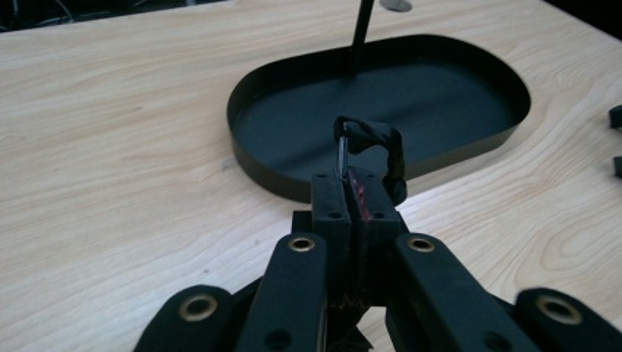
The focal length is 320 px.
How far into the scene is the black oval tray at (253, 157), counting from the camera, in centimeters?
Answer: The camera sees the black oval tray at (253, 157) at a depth of 23.2 centimeters.
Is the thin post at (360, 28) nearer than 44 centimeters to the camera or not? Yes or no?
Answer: yes
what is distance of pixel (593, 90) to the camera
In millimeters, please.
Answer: Pixel (593, 90) is at a depth of 373 millimeters.
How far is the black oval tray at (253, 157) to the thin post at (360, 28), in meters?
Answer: The actual distance between the black oval tray at (253, 157) and the thin post at (360, 28) is close to 0.170 meters.
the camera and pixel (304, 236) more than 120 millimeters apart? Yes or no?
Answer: no
